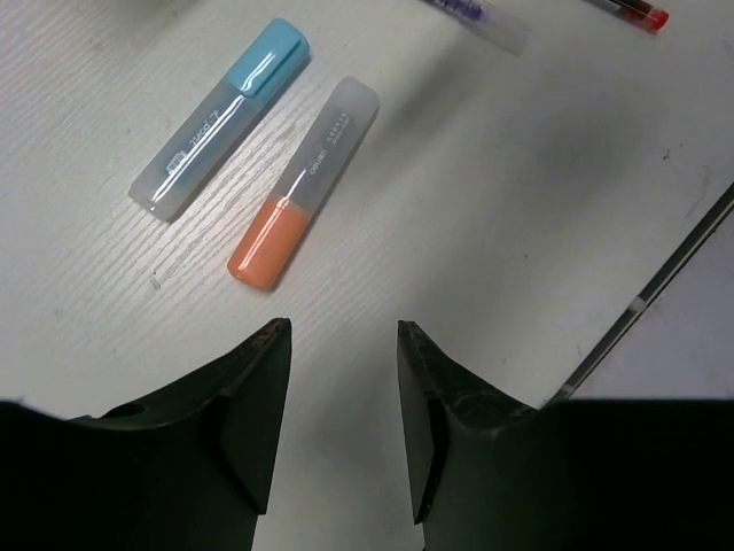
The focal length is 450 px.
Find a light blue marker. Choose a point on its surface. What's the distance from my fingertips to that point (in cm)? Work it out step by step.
Where the fingertips would meet: pixel (342, 330), depth: about 14.9 cm
Light blue marker: pixel (179, 171), depth: about 21.6 cm
Forward = object depth - fingertip depth = 21.6 - 14.9 = 6.7 cm
Right of the fingertips: about -8.1 cm
Down from the fingertips: about -6.9 cm
Distance = sqrt(forward^2 + right^2 + down^2) = sqrt(6.7^2 + (-8.1)^2 + (-6.9)^2) = 12.6 cm
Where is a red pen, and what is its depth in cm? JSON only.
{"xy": [643, 20], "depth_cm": 26.1}
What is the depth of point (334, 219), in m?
0.239
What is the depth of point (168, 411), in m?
0.074
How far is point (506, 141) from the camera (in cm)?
25.3
